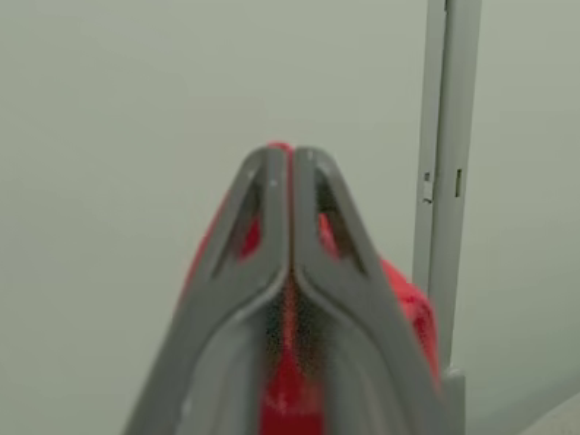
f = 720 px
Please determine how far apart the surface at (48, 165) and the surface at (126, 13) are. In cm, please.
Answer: They're about 14.0 cm apart.
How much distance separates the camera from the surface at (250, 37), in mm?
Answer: Estimated at 649 mm.
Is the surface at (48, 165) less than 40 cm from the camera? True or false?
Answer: false
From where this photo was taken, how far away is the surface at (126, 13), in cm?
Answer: The camera is 57.3 cm from the surface at (126, 13).
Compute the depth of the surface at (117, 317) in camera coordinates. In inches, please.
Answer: About 25.6 in from the camera.
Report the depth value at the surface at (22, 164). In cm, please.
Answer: Roughly 56.1 cm from the viewpoint.
